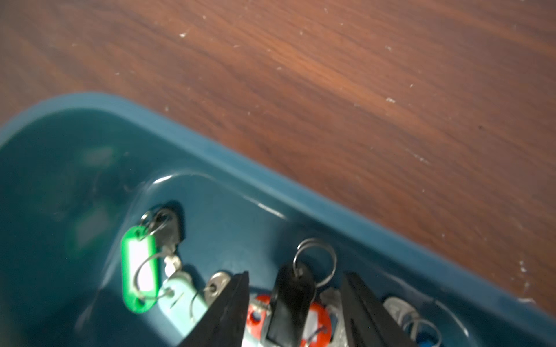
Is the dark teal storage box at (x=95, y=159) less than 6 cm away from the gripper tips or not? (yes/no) no
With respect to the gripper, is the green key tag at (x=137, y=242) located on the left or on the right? left
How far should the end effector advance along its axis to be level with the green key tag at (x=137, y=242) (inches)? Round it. 1
